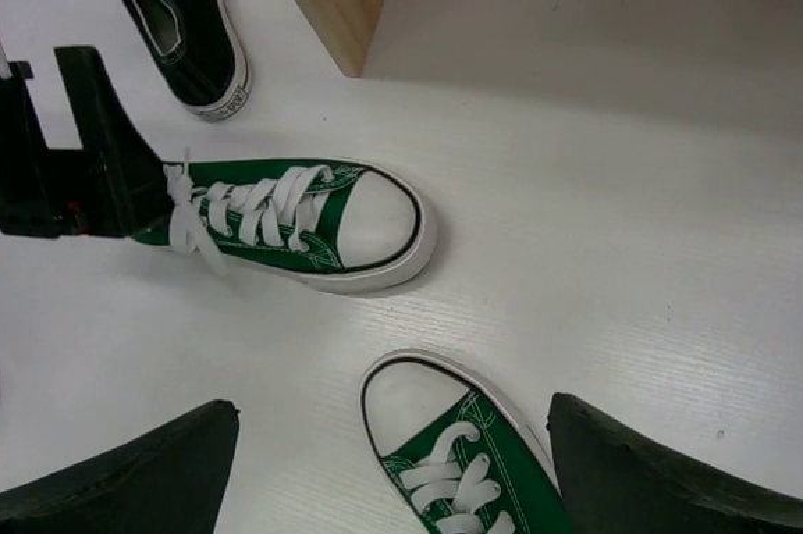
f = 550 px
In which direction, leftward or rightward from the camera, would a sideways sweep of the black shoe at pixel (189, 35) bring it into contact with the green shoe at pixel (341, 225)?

rightward

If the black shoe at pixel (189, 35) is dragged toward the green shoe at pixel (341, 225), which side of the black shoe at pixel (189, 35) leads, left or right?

right

